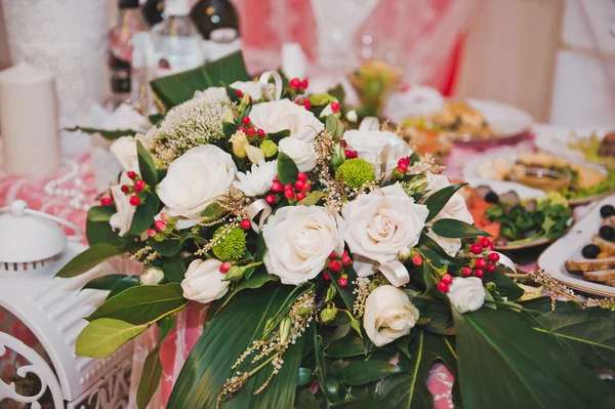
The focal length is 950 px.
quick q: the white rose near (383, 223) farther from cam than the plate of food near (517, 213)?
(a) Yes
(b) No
b

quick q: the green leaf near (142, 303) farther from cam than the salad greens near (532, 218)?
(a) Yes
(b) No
b

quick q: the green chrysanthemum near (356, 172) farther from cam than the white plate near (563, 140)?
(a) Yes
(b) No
b

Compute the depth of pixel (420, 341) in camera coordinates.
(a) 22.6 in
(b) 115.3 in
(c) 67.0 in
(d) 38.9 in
d

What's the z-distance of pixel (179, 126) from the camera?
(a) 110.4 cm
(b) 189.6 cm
a

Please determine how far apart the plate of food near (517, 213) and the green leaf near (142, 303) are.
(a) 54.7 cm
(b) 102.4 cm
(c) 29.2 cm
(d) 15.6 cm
a

